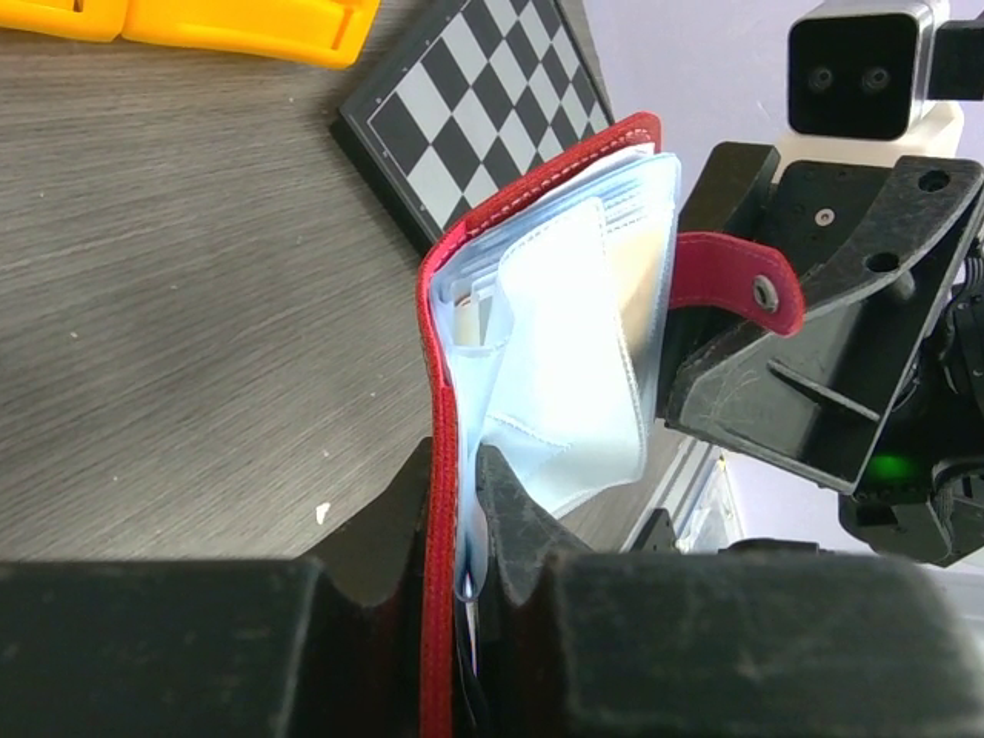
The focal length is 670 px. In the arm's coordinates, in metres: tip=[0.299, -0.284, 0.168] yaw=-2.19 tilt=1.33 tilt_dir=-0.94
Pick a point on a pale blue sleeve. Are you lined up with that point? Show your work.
Pale blue sleeve: pixel (569, 371)
Spot straight below the gripper: (125, 498)
Offset right in the image: about 0.009 m
Offset up in the image: about 0.016 m
Image right, in the arm's axes = (cos(yaw), sin(yaw)) = (cos(-2.19), sin(-2.19)) = (-0.580, -0.814)
Image up, in the arm's axes = (-sin(yaw), cos(yaw)) = (0.814, -0.580)
Move = offset right * image right + offset up * image up = 0.009 * (-0.580, -0.814) + 0.016 * (0.814, -0.580) = (0.008, -0.017) m
Goal = tip + move = (0.299, -0.284) + (0.008, -0.017) = (0.307, -0.301) m
Length of the move = sqrt(0.008^2 + (-0.017)^2) = 0.019 m
Lined up (within 0.02 m)? 0.019 < 0.02, so yes
